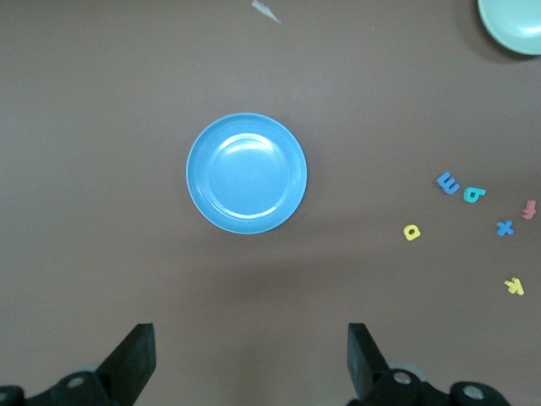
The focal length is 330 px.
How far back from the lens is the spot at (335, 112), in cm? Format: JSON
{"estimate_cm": 54.5}

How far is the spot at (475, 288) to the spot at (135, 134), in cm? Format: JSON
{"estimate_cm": 65.8}

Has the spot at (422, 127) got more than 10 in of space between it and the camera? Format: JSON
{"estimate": true}

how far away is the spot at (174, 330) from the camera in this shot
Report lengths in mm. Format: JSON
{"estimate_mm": 604}

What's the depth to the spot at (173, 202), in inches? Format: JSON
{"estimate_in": 22.4}

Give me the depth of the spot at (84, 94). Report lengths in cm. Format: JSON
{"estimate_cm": 54.3}

